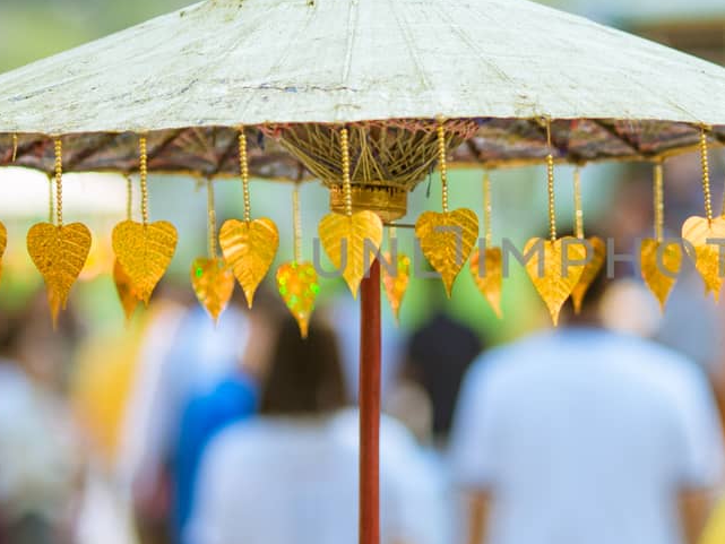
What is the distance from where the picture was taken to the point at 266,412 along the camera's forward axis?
394 inches

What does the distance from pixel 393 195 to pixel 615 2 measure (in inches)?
1638

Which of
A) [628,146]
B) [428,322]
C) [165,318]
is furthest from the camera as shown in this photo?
[428,322]

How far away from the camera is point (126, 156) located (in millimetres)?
7153

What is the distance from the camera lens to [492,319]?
40427mm

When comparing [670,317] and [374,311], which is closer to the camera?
[374,311]

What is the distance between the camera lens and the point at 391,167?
20.2 ft

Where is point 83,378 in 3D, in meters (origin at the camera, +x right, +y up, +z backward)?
(-1.95, -0.74, -29.49)

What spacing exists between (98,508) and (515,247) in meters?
23.8

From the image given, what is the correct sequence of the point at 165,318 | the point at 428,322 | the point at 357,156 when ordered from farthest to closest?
the point at 428,322 → the point at 165,318 → the point at 357,156

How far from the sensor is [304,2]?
222 inches

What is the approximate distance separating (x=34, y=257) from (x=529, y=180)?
34699mm

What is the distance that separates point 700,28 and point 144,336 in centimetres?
2827

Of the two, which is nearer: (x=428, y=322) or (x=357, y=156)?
(x=357, y=156)

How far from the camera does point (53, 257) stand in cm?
512

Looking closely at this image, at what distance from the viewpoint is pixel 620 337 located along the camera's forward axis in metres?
10.5

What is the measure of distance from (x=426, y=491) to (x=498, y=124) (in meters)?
5.27

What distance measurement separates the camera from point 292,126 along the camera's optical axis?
19.7 feet

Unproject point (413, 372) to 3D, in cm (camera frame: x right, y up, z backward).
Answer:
(30, -59, -2477)

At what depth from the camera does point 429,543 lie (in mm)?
14800

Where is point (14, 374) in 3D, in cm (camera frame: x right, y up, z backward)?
(-168, -50, -2041)

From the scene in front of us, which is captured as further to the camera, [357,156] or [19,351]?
[19,351]

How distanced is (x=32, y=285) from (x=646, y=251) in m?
29.7
